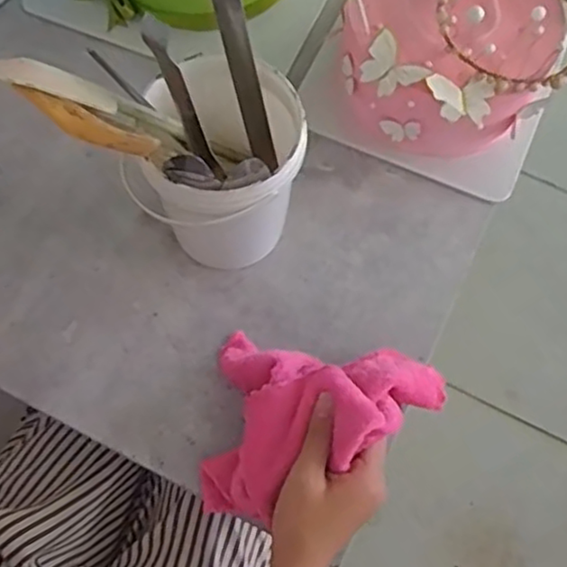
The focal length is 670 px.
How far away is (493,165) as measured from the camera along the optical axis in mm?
577

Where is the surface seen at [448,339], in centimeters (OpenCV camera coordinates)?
(25.2, 8.5, 102.3)

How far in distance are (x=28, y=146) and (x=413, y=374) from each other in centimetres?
38.7

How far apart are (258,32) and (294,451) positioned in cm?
39.9

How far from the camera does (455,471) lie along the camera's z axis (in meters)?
0.934

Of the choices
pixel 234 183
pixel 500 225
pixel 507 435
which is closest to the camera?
pixel 234 183

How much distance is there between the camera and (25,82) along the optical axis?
315 millimetres

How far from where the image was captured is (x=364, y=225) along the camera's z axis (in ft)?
1.877

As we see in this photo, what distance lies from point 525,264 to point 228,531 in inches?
28.73

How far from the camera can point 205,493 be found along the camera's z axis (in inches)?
18.90

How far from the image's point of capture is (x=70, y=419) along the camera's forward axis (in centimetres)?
50.3

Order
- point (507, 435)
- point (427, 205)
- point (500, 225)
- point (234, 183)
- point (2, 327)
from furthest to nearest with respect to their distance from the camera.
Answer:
point (500, 225), point (507, 435), point (427, 205), point (2, 327), point (234, 183)

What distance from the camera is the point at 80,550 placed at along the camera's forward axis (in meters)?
0.554

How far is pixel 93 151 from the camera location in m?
0.586

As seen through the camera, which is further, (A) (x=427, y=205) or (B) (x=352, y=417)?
(A) (x=427, y=205)

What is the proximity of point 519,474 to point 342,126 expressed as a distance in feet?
1.994

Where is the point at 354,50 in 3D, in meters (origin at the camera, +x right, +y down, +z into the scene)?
(0.058, -0.188, 0.541)

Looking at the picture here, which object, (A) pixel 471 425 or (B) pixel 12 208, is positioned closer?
(B) pixel 12 208

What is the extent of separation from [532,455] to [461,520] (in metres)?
0.135

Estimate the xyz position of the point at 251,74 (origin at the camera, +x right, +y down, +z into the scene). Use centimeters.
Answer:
(-2.2, -14.2, 45.3)

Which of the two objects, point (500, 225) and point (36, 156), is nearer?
point (36, 156)

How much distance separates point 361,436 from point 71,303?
0.261 m

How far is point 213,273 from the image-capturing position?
0.547 m
